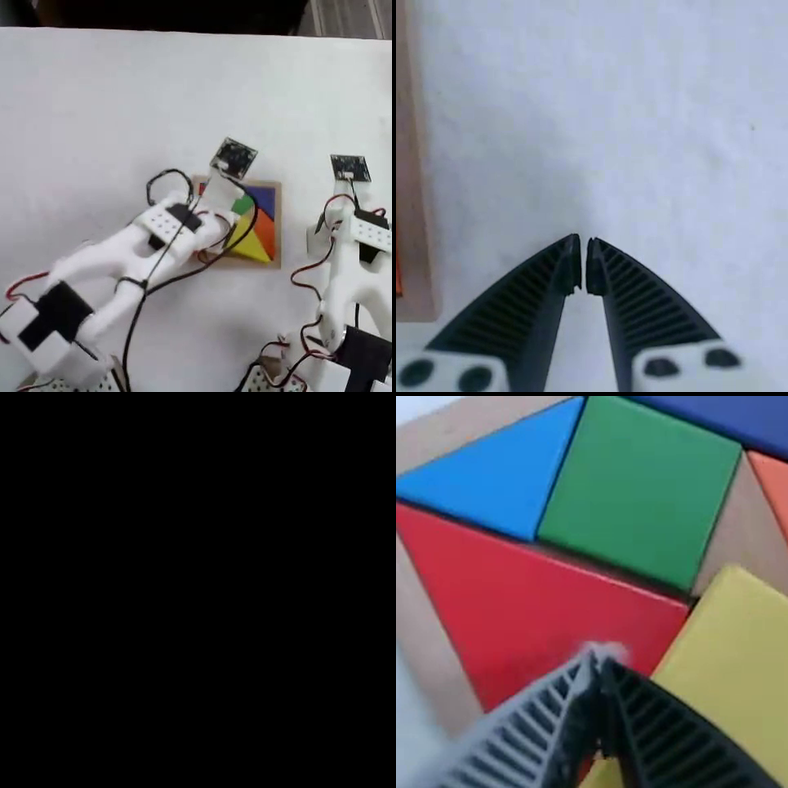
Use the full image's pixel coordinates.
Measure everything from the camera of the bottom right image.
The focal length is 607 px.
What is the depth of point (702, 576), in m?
0.133
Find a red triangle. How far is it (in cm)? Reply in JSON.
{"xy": [525, 606], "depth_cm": 12.9}
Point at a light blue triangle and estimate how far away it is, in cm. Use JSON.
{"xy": [492, 478], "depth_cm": 12.9}
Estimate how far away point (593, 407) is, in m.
0.131
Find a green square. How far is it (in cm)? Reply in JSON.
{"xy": [640, 487], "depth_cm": 13.1}
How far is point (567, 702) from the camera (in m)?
0.109
